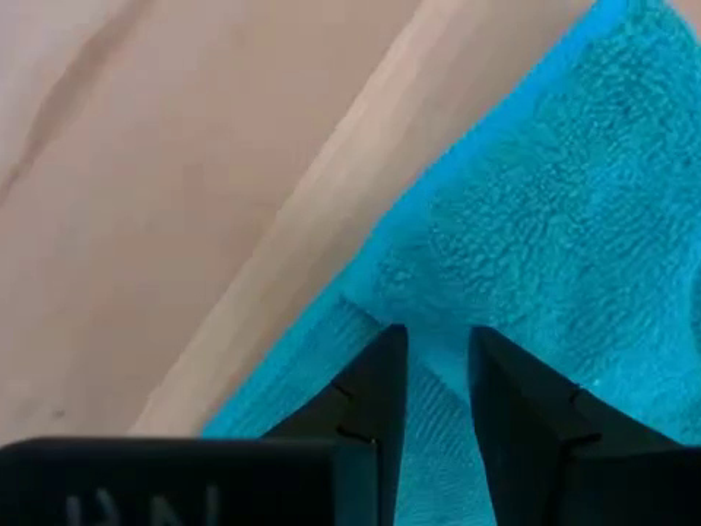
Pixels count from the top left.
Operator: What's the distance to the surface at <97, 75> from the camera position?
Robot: 10.4cm.
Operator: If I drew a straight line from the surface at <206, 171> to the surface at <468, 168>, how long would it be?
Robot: 6.0cm.
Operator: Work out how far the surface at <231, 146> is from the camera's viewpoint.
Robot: 10.8cm.
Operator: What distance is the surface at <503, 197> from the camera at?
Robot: 11.1cm.
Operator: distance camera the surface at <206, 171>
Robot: 10.8cm.
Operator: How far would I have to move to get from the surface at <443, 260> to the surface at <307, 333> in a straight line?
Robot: 3.6cm.
